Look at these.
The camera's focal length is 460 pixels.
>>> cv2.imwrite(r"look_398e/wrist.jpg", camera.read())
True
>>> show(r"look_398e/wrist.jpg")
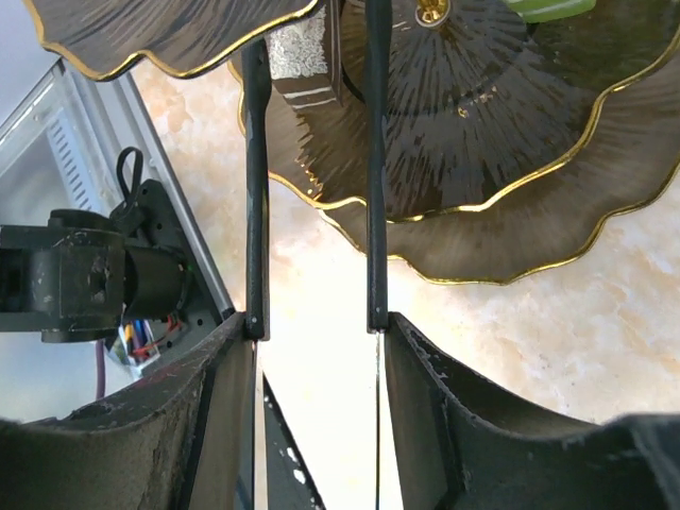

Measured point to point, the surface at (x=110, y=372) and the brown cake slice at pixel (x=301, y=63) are 380 millimeters apart.
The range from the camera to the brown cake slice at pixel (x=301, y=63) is 194 millimeters.
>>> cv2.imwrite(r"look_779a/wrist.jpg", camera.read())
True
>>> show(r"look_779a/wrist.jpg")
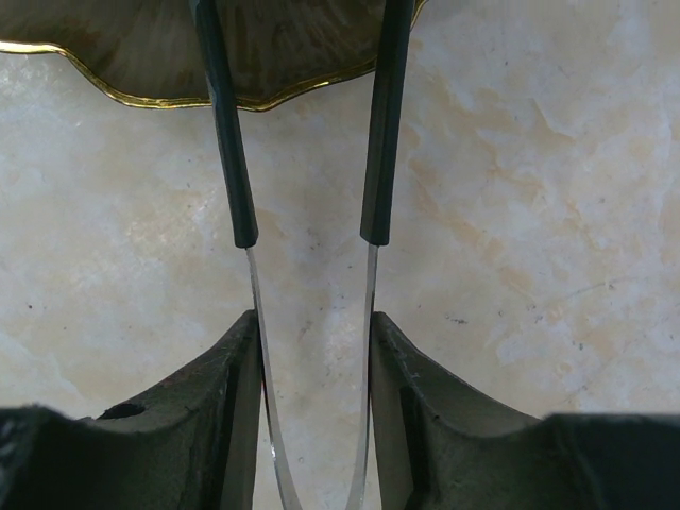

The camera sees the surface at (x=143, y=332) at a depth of 193 millimeters.
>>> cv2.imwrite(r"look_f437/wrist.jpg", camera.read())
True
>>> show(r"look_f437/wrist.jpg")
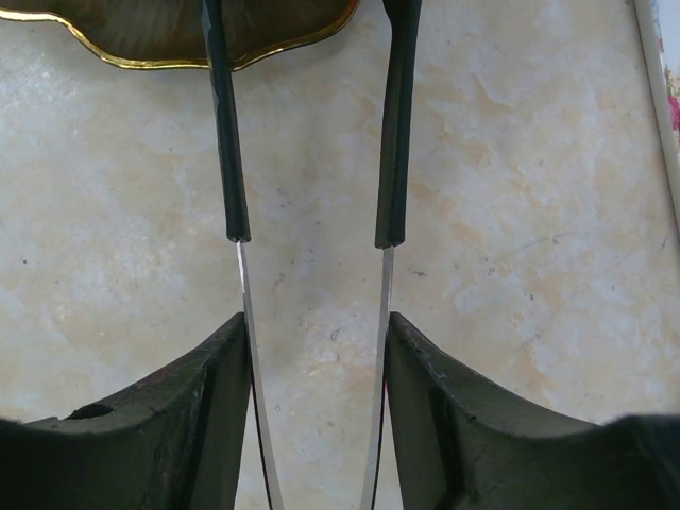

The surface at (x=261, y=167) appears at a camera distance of 216 millimeters.
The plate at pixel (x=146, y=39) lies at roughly 172 millimeters from the camera.
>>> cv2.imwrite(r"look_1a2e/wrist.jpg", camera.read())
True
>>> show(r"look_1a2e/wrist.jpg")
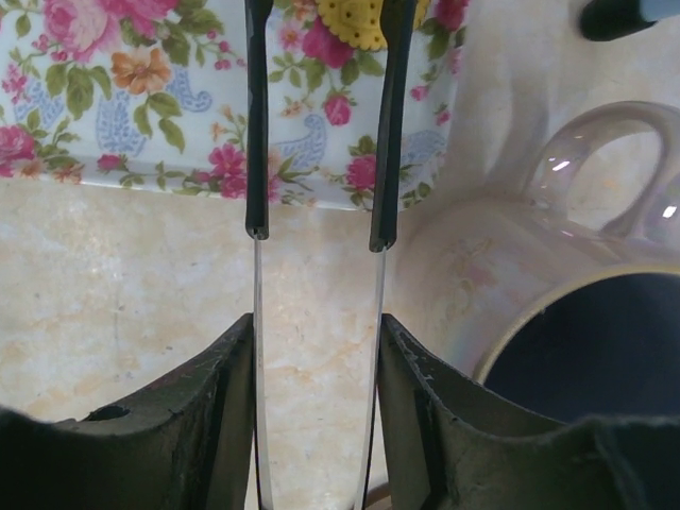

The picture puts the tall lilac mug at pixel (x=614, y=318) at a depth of 178 millimeters.
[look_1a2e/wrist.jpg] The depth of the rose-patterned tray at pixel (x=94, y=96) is 201 millimeters.
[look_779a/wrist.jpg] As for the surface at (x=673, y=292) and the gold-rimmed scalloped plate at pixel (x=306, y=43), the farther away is the surface at (x=673, y=292).
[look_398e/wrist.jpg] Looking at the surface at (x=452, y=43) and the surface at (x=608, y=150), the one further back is the surface at (x=608, y=150).
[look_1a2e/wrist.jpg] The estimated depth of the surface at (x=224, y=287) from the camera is 233 millimeters.
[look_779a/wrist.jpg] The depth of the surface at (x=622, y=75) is 203 millimeters.
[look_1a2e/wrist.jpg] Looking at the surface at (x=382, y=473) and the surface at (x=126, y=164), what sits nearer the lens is the surface at (x=126, y=164).
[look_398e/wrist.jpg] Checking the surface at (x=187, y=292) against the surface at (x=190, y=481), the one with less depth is the surface at (x=190, y=481).
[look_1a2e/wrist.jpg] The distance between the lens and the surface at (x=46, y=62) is 196 millimeters.
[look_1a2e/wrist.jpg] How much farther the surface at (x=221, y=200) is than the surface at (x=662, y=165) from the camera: 91 millimeters.
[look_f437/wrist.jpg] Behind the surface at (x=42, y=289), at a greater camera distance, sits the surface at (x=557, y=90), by 32 millimeters.
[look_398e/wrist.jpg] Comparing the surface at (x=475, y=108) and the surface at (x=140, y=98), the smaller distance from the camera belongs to the surface at (x=475, y=108).
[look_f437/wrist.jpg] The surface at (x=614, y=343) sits 259 millimeters from the camera.
